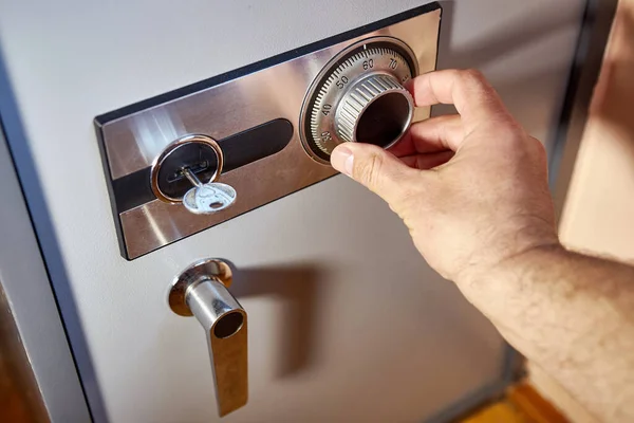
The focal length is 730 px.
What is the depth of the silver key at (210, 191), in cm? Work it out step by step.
Edges: (182, 172), (236, 195)
Physical size ≈ 4.0 cm
Apparent size = √((236 − 182)² + (195 − 172)²) = 59 px
Distance from the camera = focal length × physical size / apparent size = 730 × 4.0 / 59 = 49.5 cm
